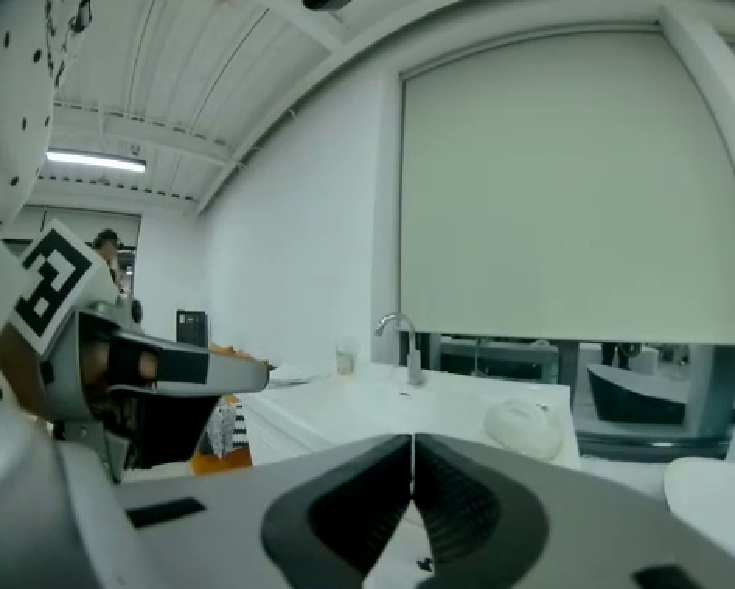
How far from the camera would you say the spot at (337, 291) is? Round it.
115 centimeters
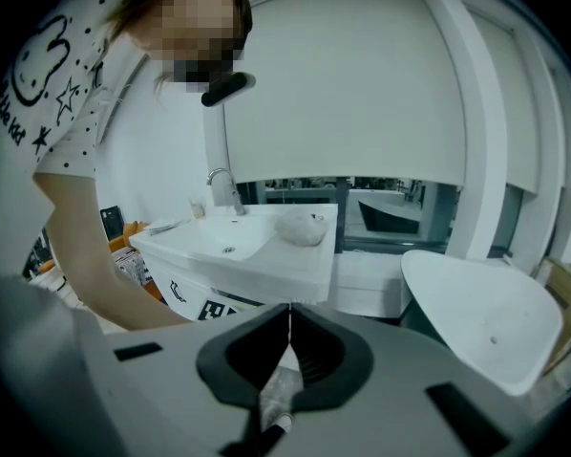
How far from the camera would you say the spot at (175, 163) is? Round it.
87 centimeters
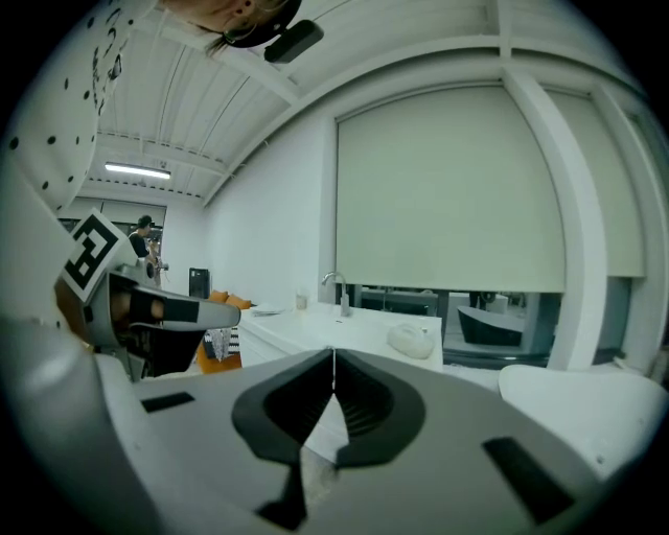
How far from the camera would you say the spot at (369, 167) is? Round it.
97 centimeters
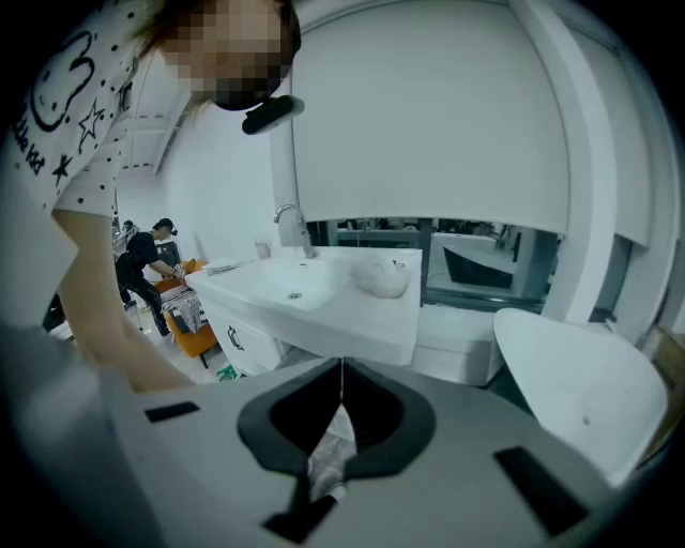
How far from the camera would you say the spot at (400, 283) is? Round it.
38 centimeters
